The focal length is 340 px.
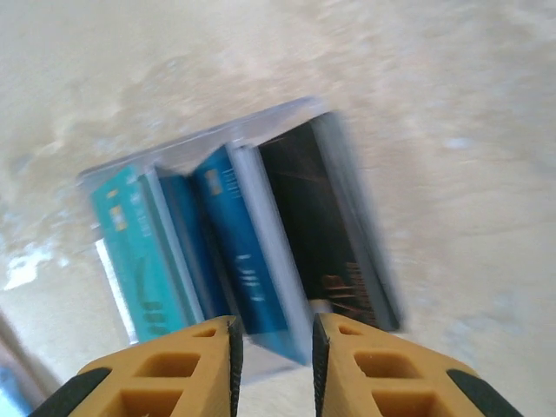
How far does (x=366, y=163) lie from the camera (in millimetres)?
206

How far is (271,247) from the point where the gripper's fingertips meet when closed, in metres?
0.04

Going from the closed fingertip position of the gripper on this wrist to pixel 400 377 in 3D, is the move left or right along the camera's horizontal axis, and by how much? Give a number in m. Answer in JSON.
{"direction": "right", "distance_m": 0.025}

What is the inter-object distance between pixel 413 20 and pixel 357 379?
228 mm

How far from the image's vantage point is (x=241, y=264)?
14.2 centimetres

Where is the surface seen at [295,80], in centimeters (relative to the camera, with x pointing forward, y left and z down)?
(20.1, -1.2, -7.4)

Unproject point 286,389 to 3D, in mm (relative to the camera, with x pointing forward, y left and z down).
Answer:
(192, -6, 103)

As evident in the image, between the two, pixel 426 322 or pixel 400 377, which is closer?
pixel 400 377

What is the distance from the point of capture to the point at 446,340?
0.21 metres

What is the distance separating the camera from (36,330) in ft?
0.57

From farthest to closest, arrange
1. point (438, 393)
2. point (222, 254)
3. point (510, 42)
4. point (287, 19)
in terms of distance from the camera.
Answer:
1. point (510, 42)
2. point (287, 19)
3. point (222, 254)
4. point (438, 393)

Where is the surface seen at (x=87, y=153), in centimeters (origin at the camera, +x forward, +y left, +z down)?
(18.1, 10.0, -2.8)

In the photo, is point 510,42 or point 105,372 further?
point 510,42

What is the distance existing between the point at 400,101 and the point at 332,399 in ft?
0.62

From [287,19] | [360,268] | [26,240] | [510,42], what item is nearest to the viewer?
[360,268]

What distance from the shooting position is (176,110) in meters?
0.19

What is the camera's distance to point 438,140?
0.705 feet

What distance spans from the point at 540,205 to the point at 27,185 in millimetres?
308

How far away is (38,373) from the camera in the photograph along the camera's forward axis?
0.17 m

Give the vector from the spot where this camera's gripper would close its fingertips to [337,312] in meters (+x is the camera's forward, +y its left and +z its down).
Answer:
(0.043, -0.024, 0.008)

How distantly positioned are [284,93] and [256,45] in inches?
1.26

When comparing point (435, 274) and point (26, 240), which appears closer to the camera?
point (26, 240)

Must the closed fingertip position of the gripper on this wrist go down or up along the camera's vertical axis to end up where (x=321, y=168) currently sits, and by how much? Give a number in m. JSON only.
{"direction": "up", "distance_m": 0.048}

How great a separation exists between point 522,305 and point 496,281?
0.080ft

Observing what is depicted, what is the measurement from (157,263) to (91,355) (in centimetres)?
8.2

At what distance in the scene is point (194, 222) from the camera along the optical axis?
0.472 feet

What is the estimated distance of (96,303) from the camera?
178mm
